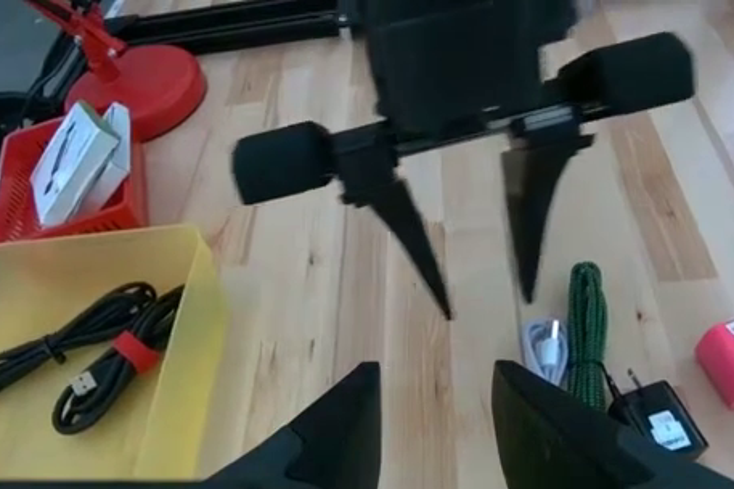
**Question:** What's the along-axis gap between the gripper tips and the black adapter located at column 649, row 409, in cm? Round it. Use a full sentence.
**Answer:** In the gripper's forward direction, the gap from the tips to the black adapter located at column 649, row 409 measures 14 cm.

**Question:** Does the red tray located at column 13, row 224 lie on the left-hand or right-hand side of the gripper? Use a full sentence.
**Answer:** Horizontally, the red tray located at column 13, row 224 is offset from the gripper to the left.

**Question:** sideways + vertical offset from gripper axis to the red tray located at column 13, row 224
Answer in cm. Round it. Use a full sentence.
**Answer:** To line the gripper up with the red tray located at column 13, row 224 in its own frame, it should move 31 cm left and 3 cm down.

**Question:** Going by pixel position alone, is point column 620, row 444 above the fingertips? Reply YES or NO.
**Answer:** NO.

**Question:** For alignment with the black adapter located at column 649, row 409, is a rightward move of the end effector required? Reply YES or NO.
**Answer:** YES.

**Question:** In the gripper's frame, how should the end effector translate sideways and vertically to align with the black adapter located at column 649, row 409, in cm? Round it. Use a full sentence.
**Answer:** To line the gripper up with the black adapter located at column 649, row 409 in its own frame, it should move 12 cm right and 9 cm down.

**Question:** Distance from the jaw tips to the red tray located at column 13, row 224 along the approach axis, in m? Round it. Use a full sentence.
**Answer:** Projected onto the approach axis, the distance from the fingertips to the red tray located at column 13, row 224 comes to 0.30 m.

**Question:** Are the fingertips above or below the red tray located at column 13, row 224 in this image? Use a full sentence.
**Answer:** The fingertips appear below the red tray located at column 13, row 224 in the image.

